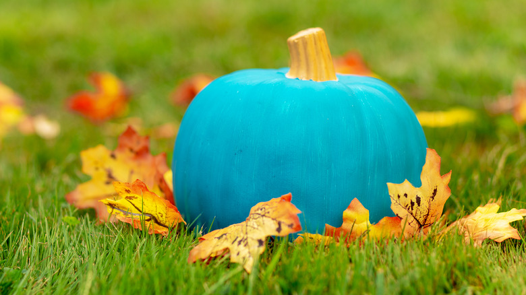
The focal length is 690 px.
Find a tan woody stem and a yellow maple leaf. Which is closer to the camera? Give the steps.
Tan woody stem: at (310, 56), depth ~ 63.9 cm
Yellow maple leaf: at (250, 232), depth ~ 55.3 cm
Depths: 55.3 < 63.9
Closer: yellow maple leaf
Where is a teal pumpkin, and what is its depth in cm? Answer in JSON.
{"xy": [294, 147], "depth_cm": 58.0}
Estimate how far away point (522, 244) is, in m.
0.583
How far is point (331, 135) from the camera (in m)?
0.585
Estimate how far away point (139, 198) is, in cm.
59.3
